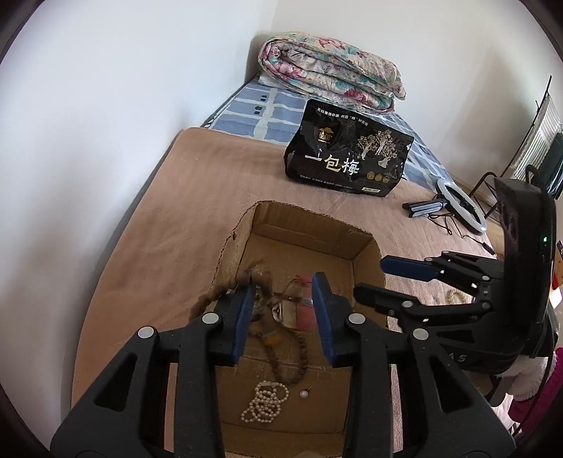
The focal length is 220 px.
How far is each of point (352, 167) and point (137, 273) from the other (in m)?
0.379

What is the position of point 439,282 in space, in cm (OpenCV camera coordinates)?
(29.5, 11.1, 31.9)

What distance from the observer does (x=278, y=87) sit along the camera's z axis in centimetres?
85.8

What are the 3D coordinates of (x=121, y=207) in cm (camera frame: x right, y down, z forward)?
(-23.8, -2.3, 25.7)

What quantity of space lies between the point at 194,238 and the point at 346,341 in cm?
24.4

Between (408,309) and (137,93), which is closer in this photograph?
(408,309)

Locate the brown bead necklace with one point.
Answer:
(281, 356)

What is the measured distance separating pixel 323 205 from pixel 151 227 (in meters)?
0.277

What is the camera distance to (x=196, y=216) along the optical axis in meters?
0.291

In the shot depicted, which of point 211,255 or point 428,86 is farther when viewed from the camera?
point 428,86

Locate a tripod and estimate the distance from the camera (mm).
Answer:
(427,207), 442 mm

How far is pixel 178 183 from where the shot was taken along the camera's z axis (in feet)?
1.059

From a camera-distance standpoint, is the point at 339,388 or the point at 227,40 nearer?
the point at 339,388

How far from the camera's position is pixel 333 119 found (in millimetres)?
324

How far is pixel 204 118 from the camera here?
0.528 meters

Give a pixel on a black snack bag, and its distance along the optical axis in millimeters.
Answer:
[348, 158], 366 millimeters

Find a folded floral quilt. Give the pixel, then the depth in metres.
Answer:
[330, 77], 0.824 metres

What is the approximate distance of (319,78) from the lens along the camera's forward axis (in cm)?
81.8

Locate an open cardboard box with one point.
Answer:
(366, 246)

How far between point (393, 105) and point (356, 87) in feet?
0.704

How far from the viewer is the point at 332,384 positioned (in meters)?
0.184

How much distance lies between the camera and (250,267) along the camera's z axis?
10.10 inches

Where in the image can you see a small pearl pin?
(304, 393)
